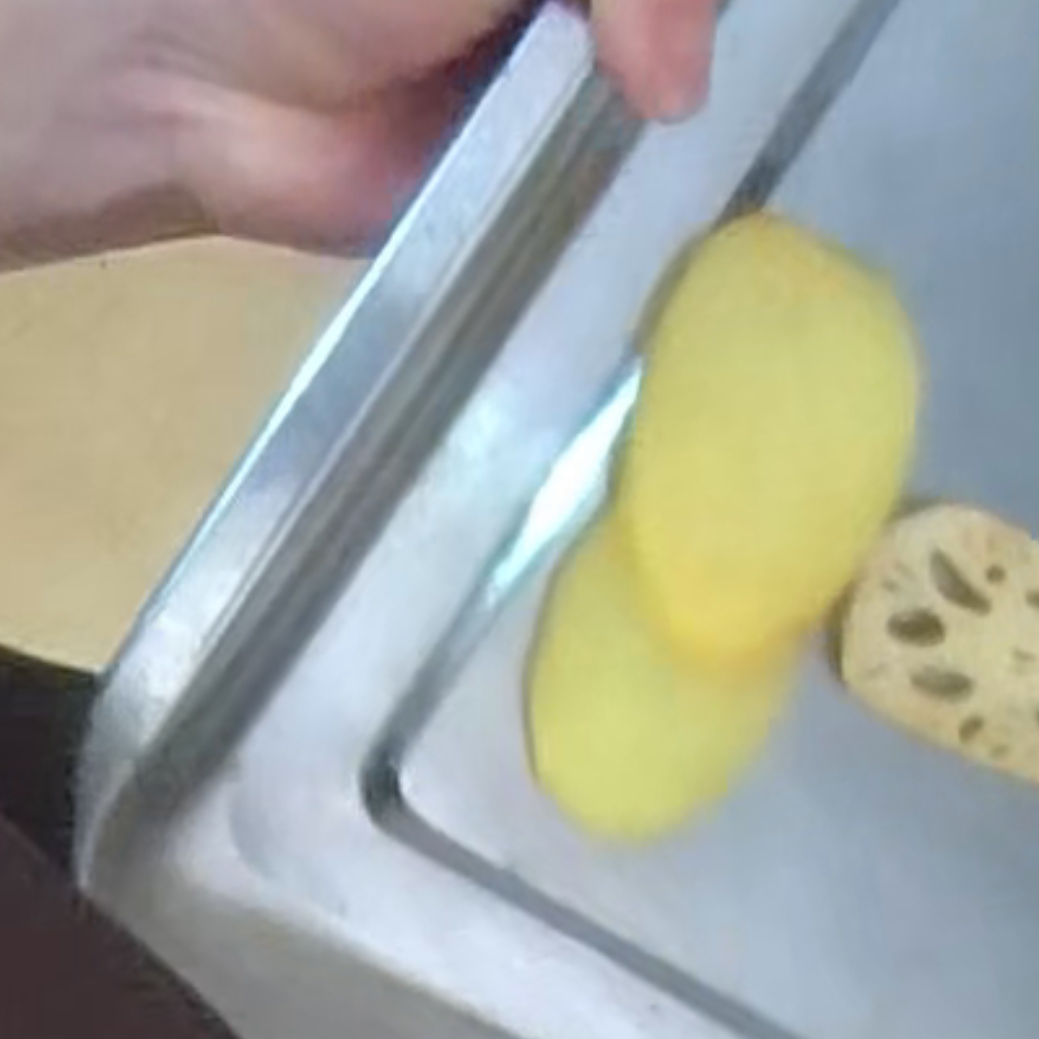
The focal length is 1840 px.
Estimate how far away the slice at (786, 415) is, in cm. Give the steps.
Edge pixels: (831, 241), (693, 659)
Real span ≈ 8.3 cm
Span in pixels = √((831 - 693)² + (659 - 241)²) = 440 px
Distance from the camera = focal length × real span / span in pixels = 1840 × 8.3 / 440 = 34.7 cm
